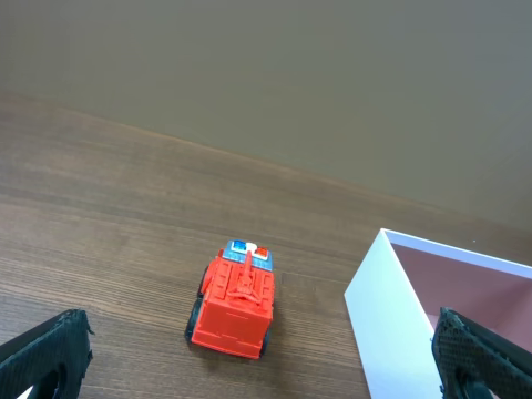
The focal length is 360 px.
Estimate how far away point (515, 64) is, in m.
0.557
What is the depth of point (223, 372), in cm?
26.9
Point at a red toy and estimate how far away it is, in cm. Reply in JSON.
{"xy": [232, 311], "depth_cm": 24.6}
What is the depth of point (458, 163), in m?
0.639
